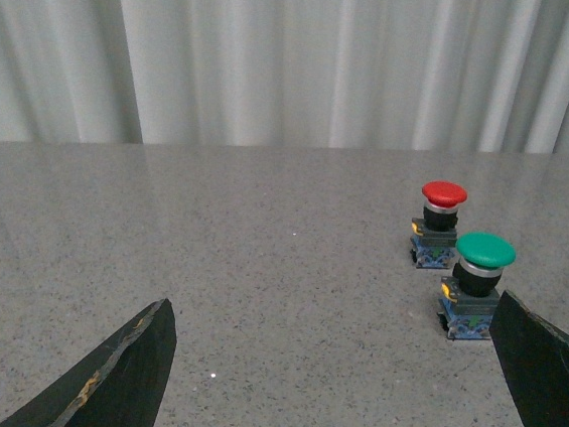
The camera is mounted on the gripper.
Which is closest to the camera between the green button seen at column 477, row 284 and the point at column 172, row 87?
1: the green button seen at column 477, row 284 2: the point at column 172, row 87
1
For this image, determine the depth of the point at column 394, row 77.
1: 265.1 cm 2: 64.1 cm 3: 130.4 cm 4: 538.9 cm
2
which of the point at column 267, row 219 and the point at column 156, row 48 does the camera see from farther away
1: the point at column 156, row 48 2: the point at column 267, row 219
1
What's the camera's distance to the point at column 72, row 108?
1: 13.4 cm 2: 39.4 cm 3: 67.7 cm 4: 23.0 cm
3
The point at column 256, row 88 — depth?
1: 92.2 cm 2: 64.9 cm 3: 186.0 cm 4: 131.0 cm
2
